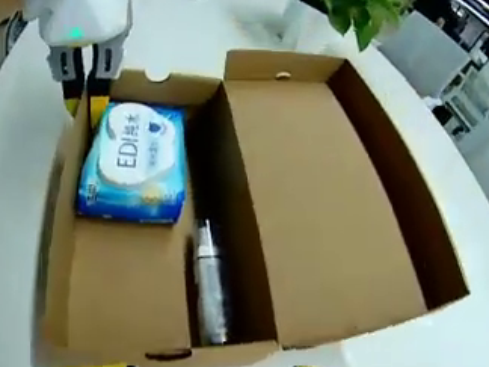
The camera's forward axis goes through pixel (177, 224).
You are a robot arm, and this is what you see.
Prompt: How many inches is the blue tissue pack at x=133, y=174 from the camera along each axis? The axes are x right, y down, z forward; give signed x, y, z.
Response: -2.4, -1.9, 11.0

